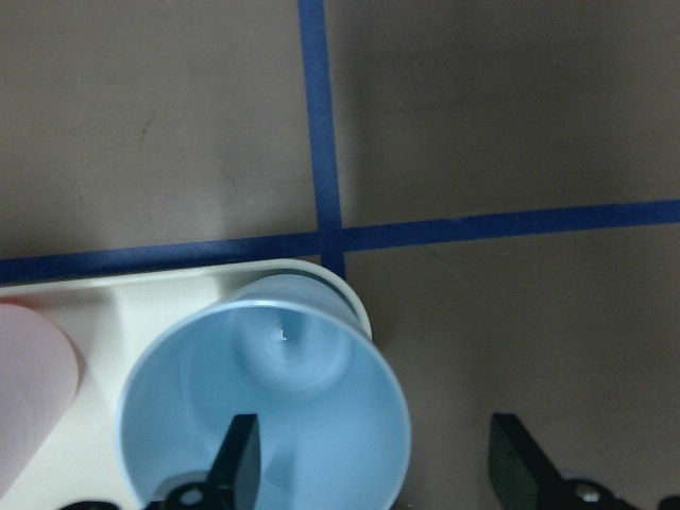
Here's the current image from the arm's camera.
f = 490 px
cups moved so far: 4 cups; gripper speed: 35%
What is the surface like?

It is a plain brownish-grey surface marked with strips of blue tape.

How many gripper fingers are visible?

Two gripper fingers are visible.

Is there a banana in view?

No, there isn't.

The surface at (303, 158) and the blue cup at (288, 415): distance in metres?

0.104

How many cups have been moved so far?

So far, 4 cups have been moved.

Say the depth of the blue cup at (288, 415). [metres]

0.198

